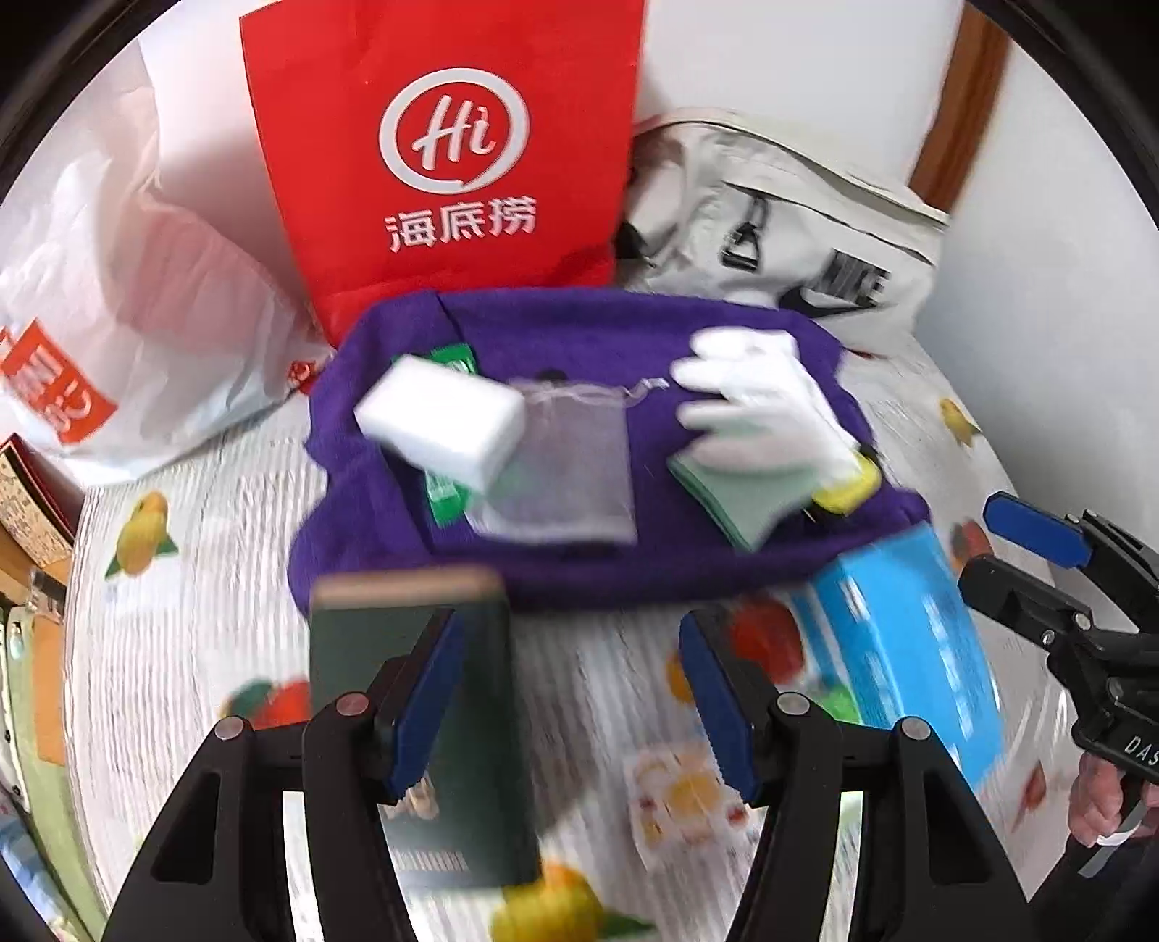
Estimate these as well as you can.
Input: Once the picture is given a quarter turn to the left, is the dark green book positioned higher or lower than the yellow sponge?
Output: lower
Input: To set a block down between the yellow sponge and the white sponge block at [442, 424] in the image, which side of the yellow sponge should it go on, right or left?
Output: left
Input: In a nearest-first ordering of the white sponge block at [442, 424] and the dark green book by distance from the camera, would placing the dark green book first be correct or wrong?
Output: correct
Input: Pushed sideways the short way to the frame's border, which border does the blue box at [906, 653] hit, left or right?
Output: right
